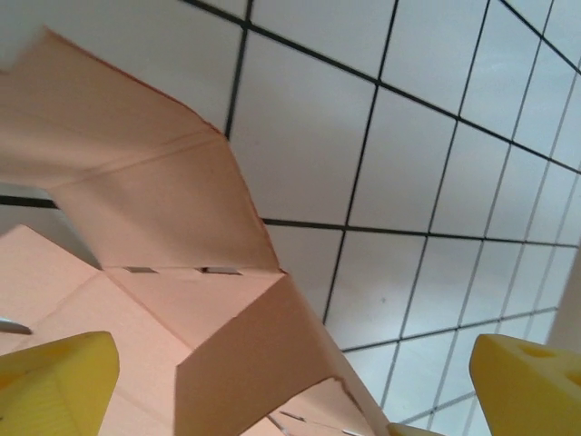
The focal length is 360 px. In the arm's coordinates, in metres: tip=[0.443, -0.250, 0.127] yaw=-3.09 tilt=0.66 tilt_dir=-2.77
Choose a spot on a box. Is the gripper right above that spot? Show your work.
Box: at (155, 209)
Spot straight below the gripper: (286, 344)
Offset right in the picture ≈ -0.017 m
Offset up in the picture ≈ 0.029 m
Picture right, in the arm's axes = (cos(yaw), sin(yaw)) = (cos(-3.09), sin(-3.09)) = (-0.999, -0.052)
Picture up, in the arm's axes = (-sin(yaw), cos(yaw)) = (0.052, -0.999)
Move = offset right * picture right + offset up * picture up = -0.017 * (-0.999, -0.052) + 0.029 * (0.052, -0.999) = (0.018, -0.028) m
Goal = tip + move = (0.443, -0.250) + (0.018, -0.028) = (0.461, -0.278) m
Distance to move = sqrt(0.018^2 + (-0.028)^2) = 0.033 m
Lined up (within 0.02 m)? 0.033 >= 0.02, so no
